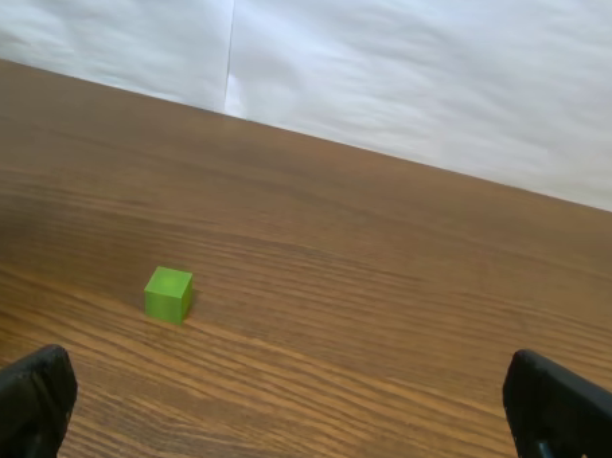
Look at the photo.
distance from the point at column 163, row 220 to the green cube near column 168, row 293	12 cm
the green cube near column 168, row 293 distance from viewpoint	30 cm
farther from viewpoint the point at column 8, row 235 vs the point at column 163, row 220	The point at column 163, row 220
